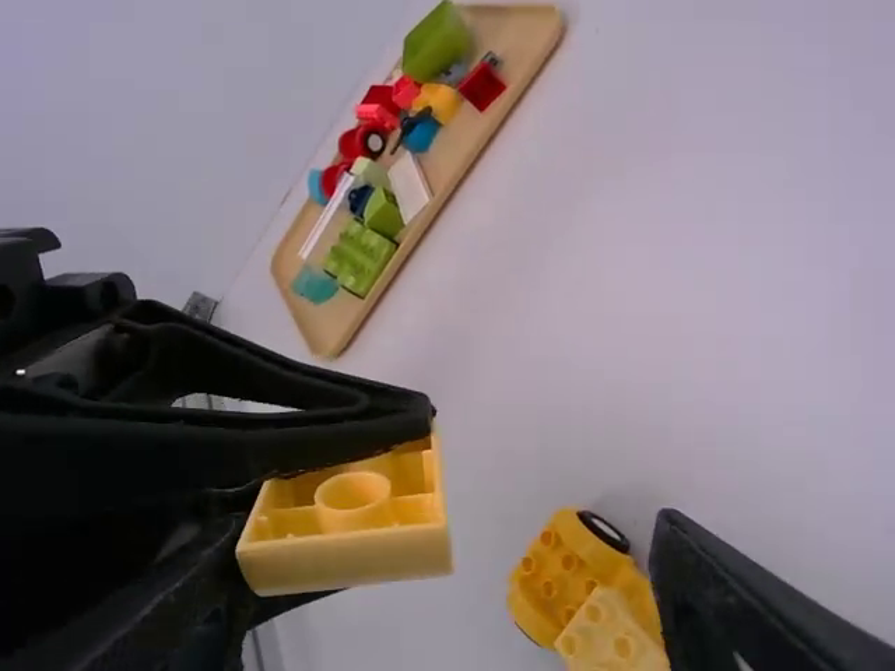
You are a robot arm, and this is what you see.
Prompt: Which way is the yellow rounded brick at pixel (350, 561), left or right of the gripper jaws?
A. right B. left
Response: B. left

